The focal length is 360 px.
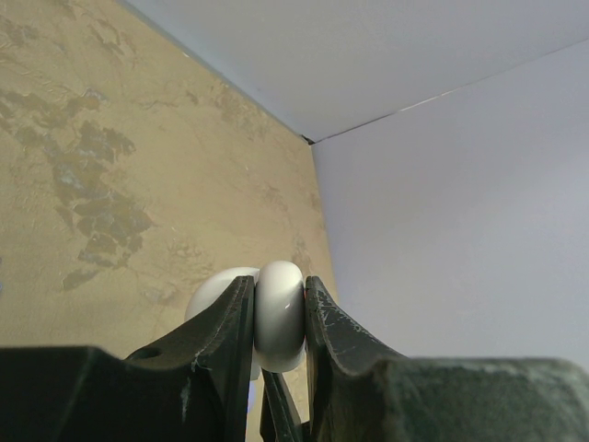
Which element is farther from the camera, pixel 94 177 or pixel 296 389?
pixel 296 389

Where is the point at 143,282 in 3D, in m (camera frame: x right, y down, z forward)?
(-0.157, 0.058, 0.357)

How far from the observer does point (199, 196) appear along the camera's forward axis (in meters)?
0.466

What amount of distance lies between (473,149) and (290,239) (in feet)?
1.404

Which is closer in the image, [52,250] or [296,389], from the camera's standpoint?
[52,250]

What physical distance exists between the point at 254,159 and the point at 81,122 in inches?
12.04

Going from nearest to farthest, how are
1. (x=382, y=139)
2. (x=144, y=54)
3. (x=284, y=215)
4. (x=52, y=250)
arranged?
(x=52, y=250)
(x=144, y=54)
(x=284, y=215)
(x=382, y=139)

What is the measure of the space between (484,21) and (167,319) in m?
0.668

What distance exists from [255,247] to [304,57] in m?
0.337

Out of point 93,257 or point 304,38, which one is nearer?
point 93,257

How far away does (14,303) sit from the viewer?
0.256 metres

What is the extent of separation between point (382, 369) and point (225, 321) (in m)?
0.063

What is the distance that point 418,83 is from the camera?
73.7cm

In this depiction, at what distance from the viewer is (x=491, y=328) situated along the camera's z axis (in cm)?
66.5

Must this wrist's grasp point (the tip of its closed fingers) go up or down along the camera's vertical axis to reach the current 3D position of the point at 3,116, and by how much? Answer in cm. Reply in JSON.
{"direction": "up", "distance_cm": 11.0}

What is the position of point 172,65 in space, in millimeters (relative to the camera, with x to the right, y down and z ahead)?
(-172, -215, 482)

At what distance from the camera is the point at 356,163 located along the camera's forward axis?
0.853m

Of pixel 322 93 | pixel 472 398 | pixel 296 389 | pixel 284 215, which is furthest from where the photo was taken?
pixel 322 93

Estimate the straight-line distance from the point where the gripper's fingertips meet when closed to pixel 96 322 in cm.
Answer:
23.7

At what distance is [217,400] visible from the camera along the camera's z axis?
0.225ft

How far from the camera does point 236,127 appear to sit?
0.589 m

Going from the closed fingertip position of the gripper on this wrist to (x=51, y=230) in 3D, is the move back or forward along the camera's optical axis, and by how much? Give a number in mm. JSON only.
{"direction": "forward", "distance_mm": 144}

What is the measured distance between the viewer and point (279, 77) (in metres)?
0.654

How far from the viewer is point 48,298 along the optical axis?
27.7 centimetres

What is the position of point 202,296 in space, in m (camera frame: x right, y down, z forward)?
(-0.043, 0.032, 0.159)

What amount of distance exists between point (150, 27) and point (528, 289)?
0.746 metres

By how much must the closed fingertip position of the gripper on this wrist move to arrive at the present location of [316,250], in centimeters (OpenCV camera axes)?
(4.3, 3.1, 59.9)
